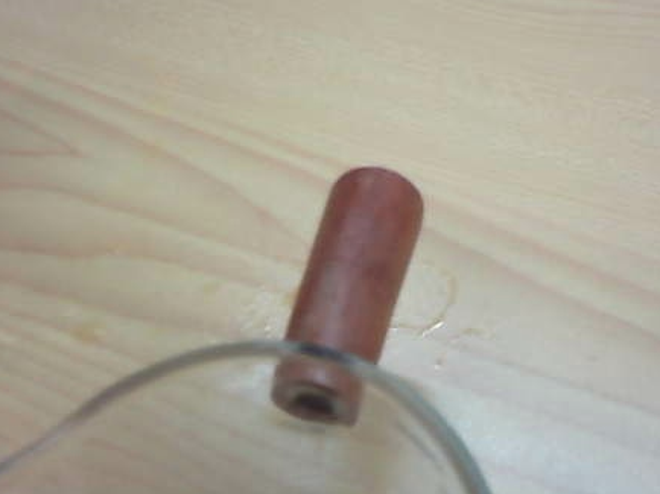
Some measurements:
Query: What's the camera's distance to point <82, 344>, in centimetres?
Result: I'd estimate 16.7 cm.
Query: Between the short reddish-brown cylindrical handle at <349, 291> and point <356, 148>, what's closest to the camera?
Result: I'd say the short reddish-brown cylindrical handle at <349, 291>.
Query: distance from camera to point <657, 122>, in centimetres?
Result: It's roughly 19.7 cm from the lens.
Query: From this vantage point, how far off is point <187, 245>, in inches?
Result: 7.3 in.
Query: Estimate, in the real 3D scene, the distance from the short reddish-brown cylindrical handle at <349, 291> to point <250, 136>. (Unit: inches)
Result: Somewhere around 4.5 in.
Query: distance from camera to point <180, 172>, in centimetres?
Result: It's 20.5 cm away.
